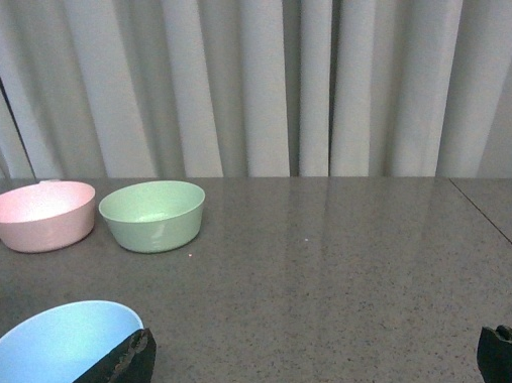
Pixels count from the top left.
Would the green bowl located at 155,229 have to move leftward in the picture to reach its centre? no
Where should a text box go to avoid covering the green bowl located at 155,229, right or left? right
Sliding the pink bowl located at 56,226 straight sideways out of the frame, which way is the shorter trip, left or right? left
